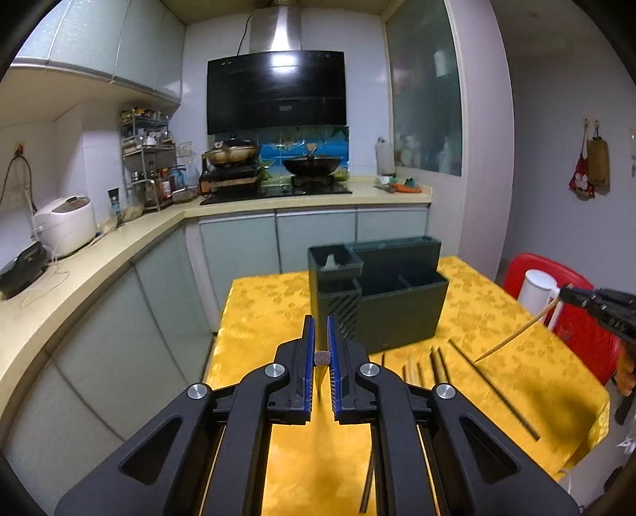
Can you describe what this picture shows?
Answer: A robot gripper reaches over a kitchen table with a yellow cloth, a dark divided container and scattered sticks, with counters and a stove behind it.
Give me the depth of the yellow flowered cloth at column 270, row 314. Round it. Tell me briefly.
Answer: Approximately 19 inches.
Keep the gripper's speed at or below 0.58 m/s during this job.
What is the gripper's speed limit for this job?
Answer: 0.58 m/s
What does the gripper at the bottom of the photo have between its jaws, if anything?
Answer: a thin wooden stick
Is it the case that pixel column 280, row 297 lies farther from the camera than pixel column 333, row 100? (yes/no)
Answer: No
